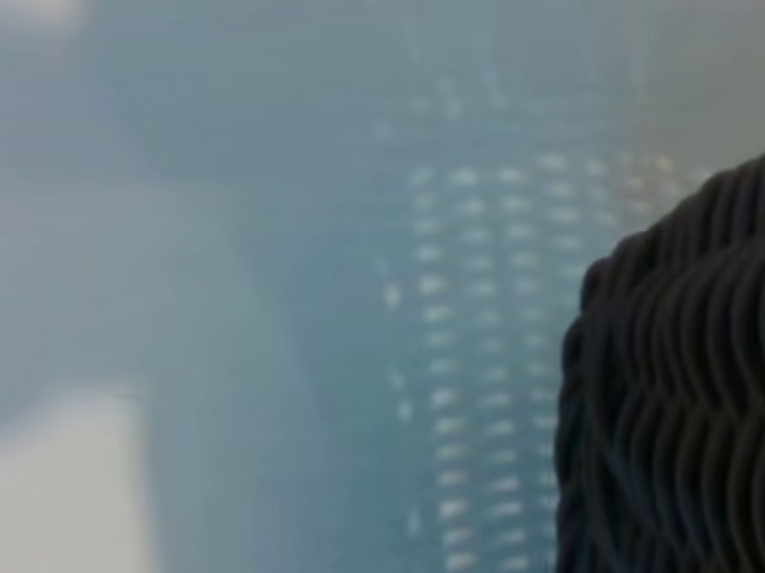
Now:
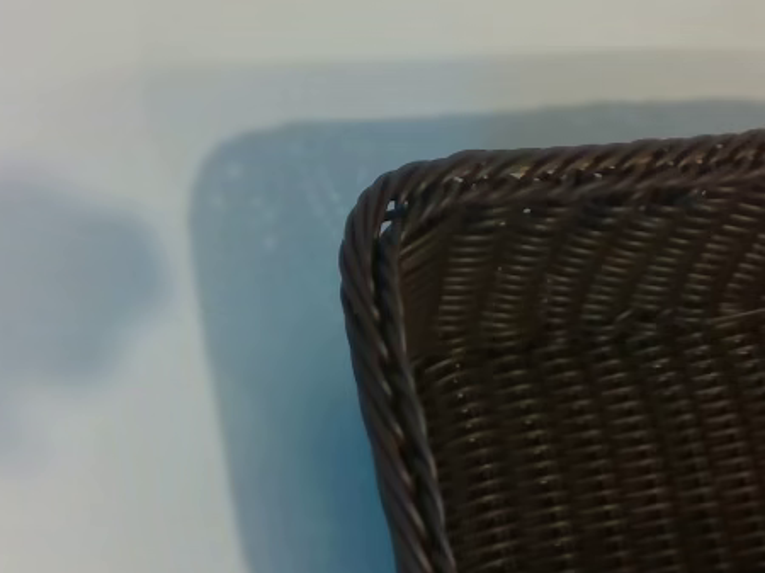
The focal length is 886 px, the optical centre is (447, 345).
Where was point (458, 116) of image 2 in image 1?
[722, 24]
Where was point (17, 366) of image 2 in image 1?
out of view
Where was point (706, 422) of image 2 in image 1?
out of view
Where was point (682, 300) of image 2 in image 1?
out of view
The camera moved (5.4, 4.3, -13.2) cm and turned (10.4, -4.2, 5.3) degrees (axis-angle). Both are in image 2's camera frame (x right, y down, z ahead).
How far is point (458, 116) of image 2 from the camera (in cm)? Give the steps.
Match in image 1: (722, 24)
Lens distortion: small
With the camera's turn undone = (722, 24) rotated by (-10.4, 4.2, -5.3) degrees = (756, 165)
Shift in x = 756 - 458 = 298 px
Pixels from centre = 756 - 447 = 309 px
Depth = (focal length * move right - pixels from centre * move ahead) / shift = (886 * 5.4 - 309 * (-13.2)) / 298 = (4784.4 - (-4078.8)) / 298 = 8863.2 / 298 = 29.7 cm
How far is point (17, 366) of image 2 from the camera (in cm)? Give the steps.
Match in image 1: out of view, so can't triangulate
Depth by eye ~ 23.8 cm
